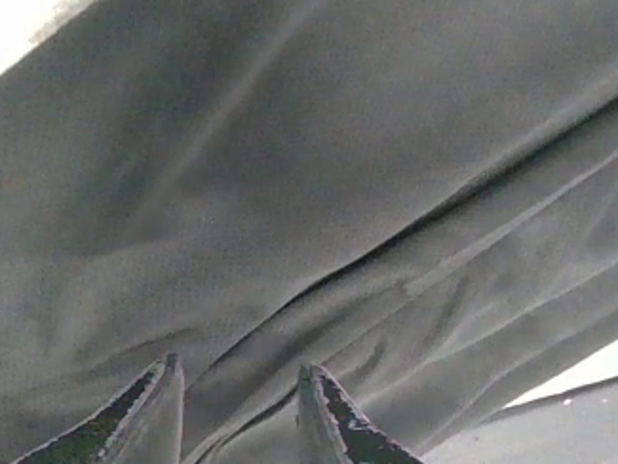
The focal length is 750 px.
| lateral correction for the black cloth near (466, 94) | 2.1 in to the right |
| gripper approach offset of the black cloth | 2.8 in |
